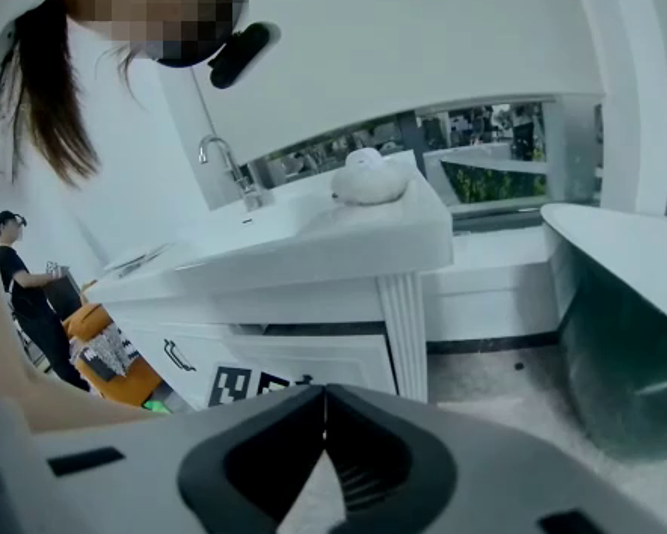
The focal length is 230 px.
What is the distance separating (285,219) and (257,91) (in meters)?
0.56

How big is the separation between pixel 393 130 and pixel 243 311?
0.83m

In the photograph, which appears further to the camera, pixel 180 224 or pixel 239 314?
pixel 180 224

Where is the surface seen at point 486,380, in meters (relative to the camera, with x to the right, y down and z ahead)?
(0.610, 0.447, 0.757)

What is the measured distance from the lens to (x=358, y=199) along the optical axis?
0.38 m

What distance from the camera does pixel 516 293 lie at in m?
0.69

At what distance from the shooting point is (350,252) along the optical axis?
21.3 cm

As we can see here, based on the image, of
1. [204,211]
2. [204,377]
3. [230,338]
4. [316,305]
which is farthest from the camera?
[204,211]

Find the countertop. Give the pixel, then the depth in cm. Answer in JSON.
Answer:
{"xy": [313, 237], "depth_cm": 21.7}

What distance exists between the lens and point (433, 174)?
139.4cm

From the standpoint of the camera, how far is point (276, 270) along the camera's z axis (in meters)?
0.25

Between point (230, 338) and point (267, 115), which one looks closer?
point (230, 338)

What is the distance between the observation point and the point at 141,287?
357 mm

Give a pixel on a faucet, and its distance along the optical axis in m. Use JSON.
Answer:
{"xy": [251, 196], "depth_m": 0.694}

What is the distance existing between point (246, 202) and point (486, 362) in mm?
1112

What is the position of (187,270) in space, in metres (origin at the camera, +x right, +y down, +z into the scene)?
(-0.205, 0.004, 0.290)

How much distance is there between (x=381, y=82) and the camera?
2.040ft

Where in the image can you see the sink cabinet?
(295, 341)

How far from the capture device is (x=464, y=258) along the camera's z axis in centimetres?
76.1

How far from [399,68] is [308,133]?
377 millimetres
